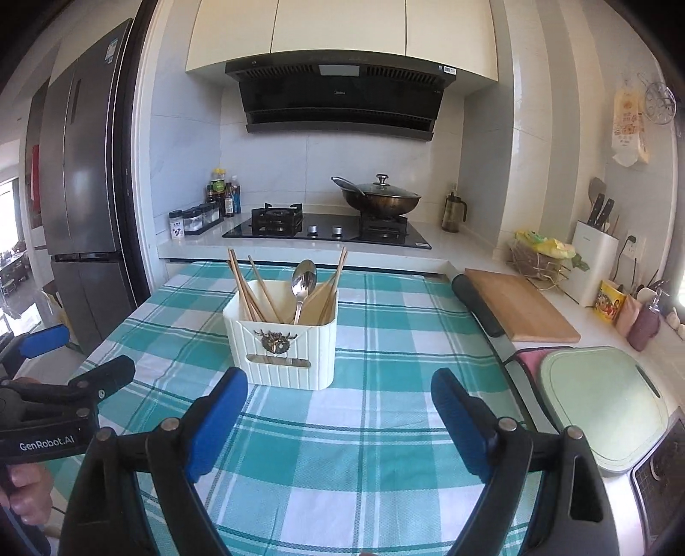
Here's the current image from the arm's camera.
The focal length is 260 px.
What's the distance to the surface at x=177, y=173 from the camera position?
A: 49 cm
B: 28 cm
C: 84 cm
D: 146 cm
C
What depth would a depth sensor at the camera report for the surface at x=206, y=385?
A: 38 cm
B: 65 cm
A
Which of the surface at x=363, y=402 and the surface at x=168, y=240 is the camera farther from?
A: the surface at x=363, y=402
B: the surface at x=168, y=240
B
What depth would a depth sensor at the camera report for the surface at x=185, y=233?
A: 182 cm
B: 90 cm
B
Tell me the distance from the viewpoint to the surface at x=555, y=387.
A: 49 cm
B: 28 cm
B
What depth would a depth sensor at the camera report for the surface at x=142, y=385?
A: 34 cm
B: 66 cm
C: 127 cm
A
